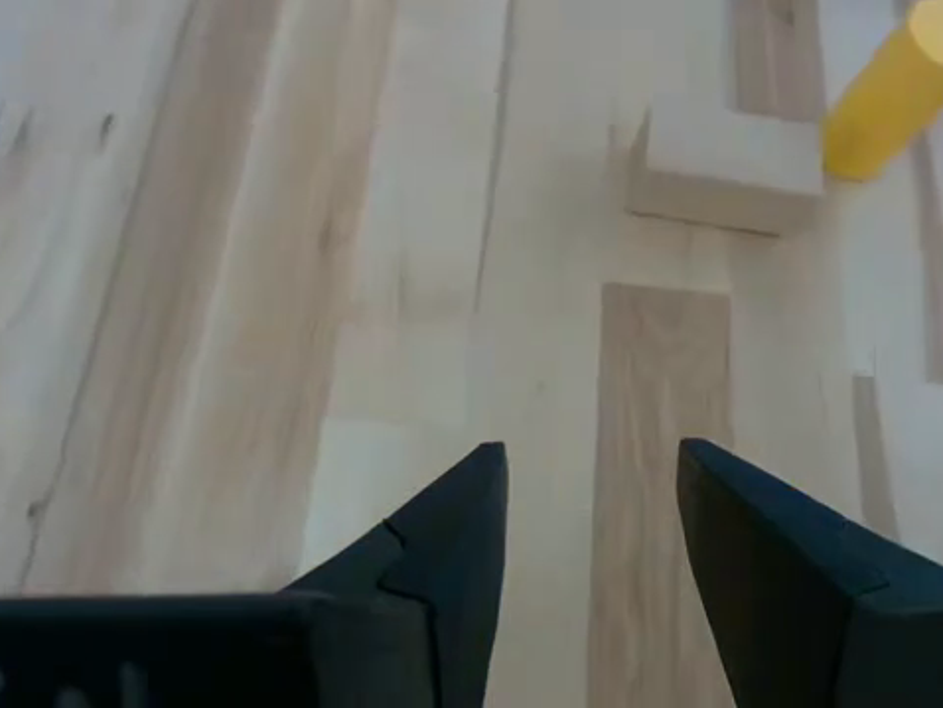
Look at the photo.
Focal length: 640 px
Measured only along the gripper's pointing direction, how far away from the fingertips is the yellow cylinder? In cm, please.
12.0 cm from the fingertips.
Tell me which way, left or right, the TCP should go for the yellow cylinder.
Confirmed: right.
What is the remaining forward travel for the fingers to reach the plain wood block? In cm, please.
Something like 12.7 cm.
sideways move needed to align with the plain wood block? In cm, please.
5.4 cm right, more or less.
